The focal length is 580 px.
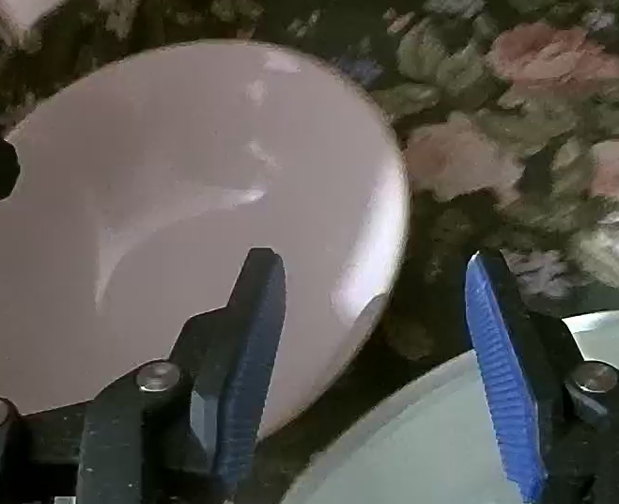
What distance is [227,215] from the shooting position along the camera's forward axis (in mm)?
185

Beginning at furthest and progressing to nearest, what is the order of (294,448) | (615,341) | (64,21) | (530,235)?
(64,21)
(530,235)
(294,448)
(615,341)

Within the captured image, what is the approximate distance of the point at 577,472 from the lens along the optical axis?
0.066 m

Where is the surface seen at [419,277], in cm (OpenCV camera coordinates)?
(3.8, 0.9, 20.0)

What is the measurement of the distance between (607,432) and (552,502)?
0.012m

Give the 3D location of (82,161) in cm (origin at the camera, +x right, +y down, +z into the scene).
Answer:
(-7.6, -2.7, 18.2)

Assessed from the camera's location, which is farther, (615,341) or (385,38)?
(385,38)

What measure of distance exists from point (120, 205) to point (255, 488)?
102 mm

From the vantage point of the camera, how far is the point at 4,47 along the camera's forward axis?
27.8 cm

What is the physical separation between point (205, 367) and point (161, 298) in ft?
0.340

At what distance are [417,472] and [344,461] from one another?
2.1cm

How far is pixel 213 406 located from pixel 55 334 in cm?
10.6

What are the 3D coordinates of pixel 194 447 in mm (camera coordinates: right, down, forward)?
(-15, 26, 73)

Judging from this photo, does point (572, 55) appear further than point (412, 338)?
Yes

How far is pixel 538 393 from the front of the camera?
0.251ft

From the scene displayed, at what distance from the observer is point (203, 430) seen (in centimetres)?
7.6

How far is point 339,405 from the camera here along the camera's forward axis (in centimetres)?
18.3

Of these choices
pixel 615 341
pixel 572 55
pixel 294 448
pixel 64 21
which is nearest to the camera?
pixel 615 341

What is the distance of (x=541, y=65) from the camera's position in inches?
9.26

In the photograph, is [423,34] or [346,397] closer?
[346,397]

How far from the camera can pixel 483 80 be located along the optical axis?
240 mm

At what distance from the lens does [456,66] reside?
24.7cm

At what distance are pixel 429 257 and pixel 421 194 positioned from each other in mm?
28
